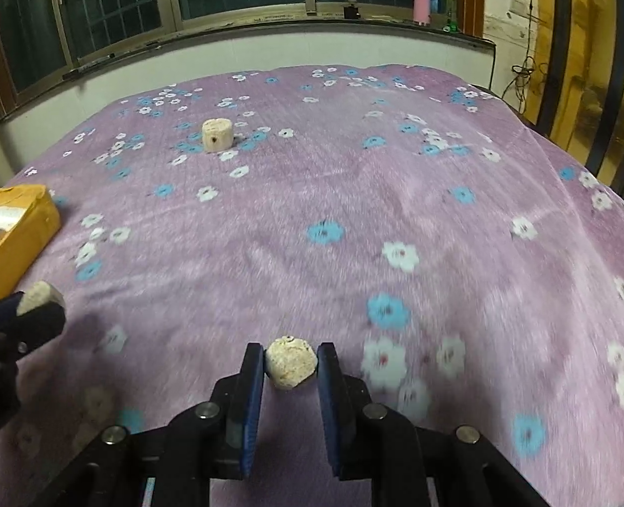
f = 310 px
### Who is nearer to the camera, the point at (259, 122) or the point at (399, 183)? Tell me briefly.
The point at (399, 183) sits closer.

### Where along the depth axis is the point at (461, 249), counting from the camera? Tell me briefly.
17.4 cm, roughly.

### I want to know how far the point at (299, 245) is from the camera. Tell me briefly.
Roughly 18.8 cm.

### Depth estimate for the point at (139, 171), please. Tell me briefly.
The camera is 27.8 cm from the point at (139, 171).

